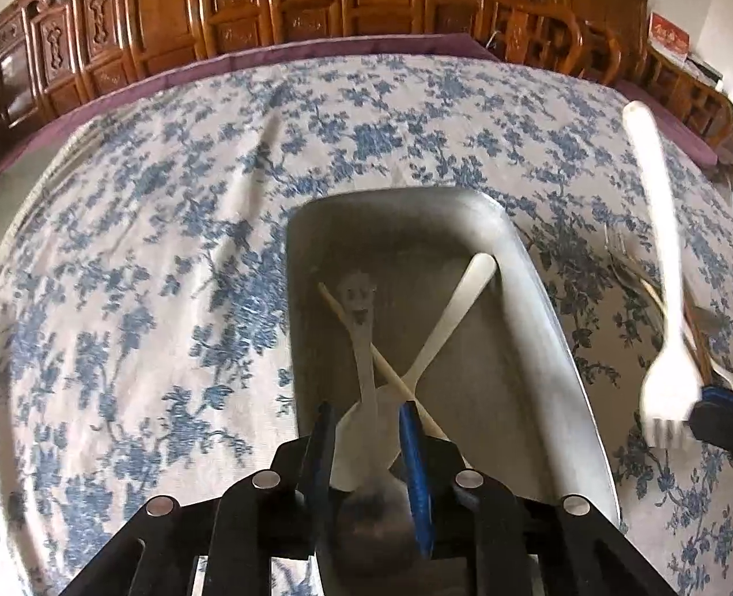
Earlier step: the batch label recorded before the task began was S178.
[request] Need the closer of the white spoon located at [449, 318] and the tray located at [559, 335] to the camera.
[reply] the tray
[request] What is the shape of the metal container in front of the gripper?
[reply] It is rectangular with rounded corners.
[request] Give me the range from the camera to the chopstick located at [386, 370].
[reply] 179 mm
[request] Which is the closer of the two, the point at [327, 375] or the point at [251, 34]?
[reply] the point at [327, 375]
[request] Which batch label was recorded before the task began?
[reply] S178
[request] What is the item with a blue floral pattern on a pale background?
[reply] It is a tablecloth.
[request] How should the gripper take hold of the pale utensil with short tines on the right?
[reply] It should grasp the utensil gently by its long handle, keeping clear of the tines.
